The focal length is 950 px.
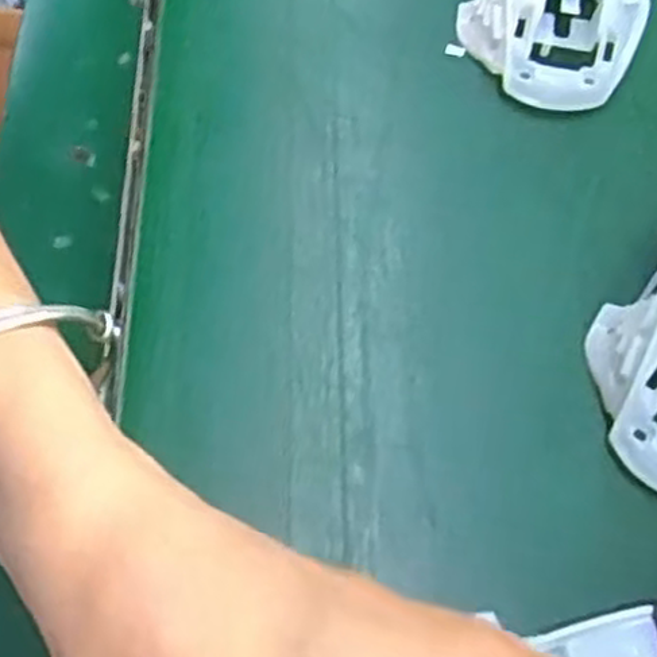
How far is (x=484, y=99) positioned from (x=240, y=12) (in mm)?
105

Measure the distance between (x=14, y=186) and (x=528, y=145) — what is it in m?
0.189

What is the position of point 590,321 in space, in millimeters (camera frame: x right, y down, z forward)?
(84, -4, 328)

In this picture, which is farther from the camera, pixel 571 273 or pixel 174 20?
pixel 174 20

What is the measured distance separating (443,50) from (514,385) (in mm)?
139

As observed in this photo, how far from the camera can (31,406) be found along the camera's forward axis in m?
0.204

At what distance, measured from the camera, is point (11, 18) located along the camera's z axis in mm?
782

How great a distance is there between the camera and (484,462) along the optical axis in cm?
31.0

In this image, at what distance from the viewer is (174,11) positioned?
0.381 metres

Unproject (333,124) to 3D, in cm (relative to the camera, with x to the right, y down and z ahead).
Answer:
(0.2, -7.7, 35.5)

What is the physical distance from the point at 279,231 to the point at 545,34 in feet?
0.424

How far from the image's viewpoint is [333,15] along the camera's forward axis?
38.3cm

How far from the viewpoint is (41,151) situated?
337 millimetres

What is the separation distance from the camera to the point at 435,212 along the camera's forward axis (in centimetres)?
34.5

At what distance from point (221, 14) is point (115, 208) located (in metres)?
0.104

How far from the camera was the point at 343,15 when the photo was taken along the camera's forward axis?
1.254ft

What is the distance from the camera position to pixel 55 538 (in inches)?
7.09

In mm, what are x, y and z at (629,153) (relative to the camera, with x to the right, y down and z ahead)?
(109, -65, 359)
